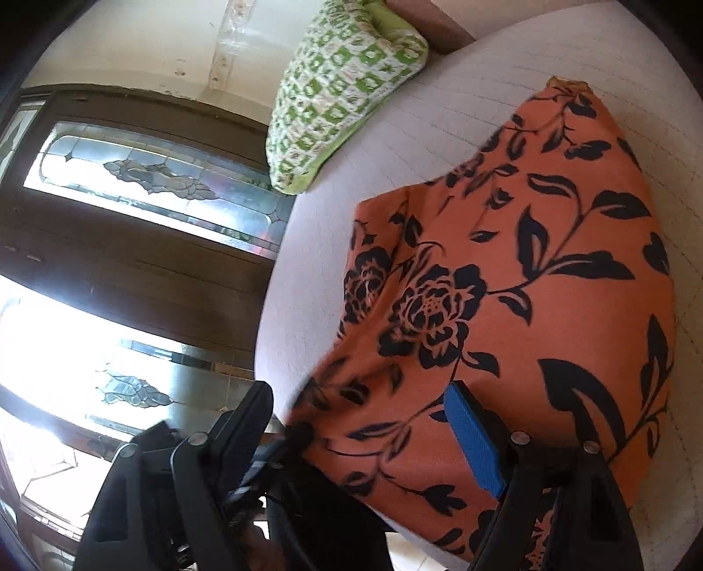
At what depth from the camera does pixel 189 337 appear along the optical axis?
3.612 feet

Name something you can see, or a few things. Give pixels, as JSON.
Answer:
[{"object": "garment", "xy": [527, 286]}]

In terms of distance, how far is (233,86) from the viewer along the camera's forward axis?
935 millimetres

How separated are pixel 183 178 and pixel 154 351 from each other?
0.863 meters

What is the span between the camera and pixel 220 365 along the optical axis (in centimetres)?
120.0

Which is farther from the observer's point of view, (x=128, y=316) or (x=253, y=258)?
(x=253, y=258)

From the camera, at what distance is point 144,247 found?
94.5 cm

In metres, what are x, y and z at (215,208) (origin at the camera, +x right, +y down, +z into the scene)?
(-0.703, -0.492, 1.182)

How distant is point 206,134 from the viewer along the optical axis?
1060mm

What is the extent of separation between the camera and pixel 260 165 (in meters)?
1.236

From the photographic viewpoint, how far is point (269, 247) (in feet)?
4.449

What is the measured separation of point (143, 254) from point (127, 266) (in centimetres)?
9.5

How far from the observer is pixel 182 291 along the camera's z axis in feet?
3.521

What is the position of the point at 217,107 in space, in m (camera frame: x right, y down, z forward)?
(-0.736, -1.069, 1.033)

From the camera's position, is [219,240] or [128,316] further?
[219,240]

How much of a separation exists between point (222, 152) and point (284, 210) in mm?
485

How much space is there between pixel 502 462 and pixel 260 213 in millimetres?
1451

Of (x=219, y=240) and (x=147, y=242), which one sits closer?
(x=147, y=242)
